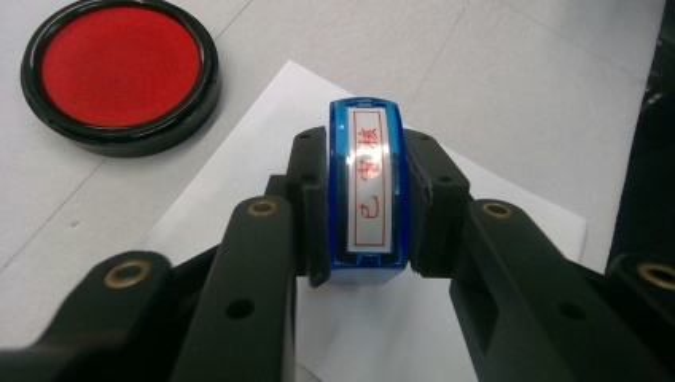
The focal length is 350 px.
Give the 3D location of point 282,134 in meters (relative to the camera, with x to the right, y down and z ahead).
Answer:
(-0.023, -0.024, 0.144)

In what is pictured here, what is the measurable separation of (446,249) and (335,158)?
0.038 metres

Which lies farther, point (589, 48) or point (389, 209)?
point (589, 48)

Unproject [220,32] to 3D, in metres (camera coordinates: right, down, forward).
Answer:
(-0.053, -0.072, 0.156)

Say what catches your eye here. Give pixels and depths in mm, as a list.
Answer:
- blue stamp [366,187]: 94 mm

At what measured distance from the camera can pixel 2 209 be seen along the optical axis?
119 millimetres

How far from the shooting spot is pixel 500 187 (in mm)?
152

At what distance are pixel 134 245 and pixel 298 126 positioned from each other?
77 millimetres

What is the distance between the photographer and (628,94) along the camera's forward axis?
0.184 meters

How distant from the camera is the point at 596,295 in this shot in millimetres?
54

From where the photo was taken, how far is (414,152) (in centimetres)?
9.8

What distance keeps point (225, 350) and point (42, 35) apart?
0.150m

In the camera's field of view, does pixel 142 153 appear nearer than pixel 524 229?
No

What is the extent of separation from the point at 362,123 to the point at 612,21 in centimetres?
20.1

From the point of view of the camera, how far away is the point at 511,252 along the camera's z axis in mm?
63

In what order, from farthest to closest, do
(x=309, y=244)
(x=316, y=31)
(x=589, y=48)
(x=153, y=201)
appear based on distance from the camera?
1. (x=589, y=48)
2. (x=316, y=31)
3. (x=153, y=201)
4. (x=309, y=244)

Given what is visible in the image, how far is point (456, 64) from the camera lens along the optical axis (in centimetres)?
17.2

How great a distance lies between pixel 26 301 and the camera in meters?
0.111
